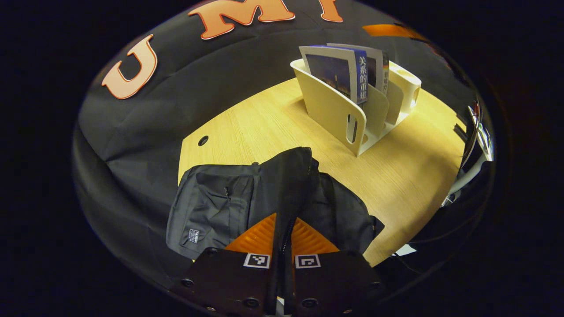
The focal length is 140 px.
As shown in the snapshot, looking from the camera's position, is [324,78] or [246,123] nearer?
[324,78]

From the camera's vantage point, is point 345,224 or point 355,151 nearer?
point 345,224

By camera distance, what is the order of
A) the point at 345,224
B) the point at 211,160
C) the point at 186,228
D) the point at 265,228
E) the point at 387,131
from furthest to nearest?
the point at 211,160
the point at 387,131
the point at 186,228
the point at 345,224
the point at 265,228

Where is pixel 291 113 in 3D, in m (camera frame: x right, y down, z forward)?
(0.038, -0.182, 0.451)

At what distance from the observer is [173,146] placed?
0.600 metres

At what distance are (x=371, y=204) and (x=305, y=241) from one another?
22.1cm

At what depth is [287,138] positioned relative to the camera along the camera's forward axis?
39.2 cm

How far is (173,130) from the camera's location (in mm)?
528

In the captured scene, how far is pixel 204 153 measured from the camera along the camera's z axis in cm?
48.5

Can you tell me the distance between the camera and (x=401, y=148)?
269 mm

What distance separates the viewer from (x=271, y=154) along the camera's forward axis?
37.5 centimetres

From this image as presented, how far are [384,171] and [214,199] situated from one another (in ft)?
1.286

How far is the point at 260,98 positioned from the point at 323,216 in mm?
588

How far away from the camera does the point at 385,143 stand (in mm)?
293

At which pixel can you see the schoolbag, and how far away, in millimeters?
(264, 198), 274 millimeters

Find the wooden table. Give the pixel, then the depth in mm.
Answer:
(273, 119), 463 mm

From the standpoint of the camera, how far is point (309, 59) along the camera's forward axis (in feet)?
0.766

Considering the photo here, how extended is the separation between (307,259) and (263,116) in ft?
1.657

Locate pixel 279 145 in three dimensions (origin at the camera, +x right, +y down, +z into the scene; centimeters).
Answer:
(-0.4, -5.0, 38.7)
